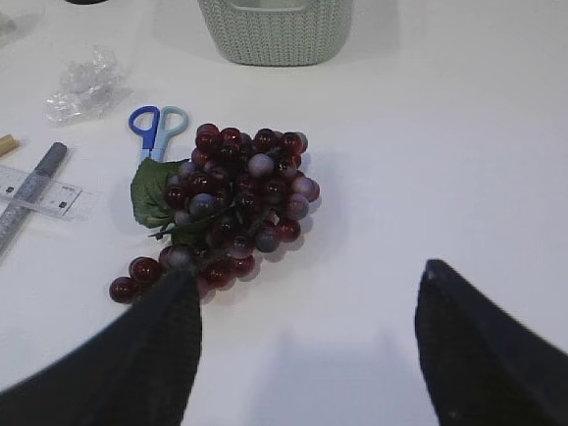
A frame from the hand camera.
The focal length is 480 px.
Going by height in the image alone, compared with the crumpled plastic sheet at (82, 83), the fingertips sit lower.
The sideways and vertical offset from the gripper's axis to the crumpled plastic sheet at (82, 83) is 21.7cm to the left and 4.6cm down.
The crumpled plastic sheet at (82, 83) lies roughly 44.5cm from the fingertips.
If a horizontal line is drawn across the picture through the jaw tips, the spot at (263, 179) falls above it.
